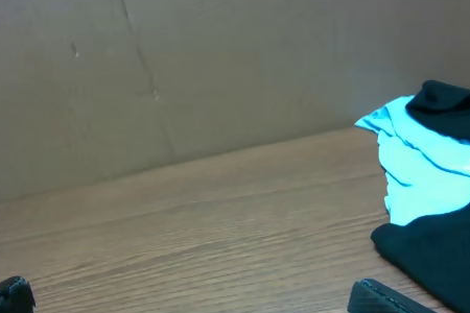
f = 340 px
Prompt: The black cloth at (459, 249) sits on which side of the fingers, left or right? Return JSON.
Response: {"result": "right"}

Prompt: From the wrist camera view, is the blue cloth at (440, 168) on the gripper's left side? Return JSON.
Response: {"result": false}

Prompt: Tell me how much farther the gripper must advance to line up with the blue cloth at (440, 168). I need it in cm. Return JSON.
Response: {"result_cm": 29.9}

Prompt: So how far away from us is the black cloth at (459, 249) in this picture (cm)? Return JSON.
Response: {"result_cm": 29.8}

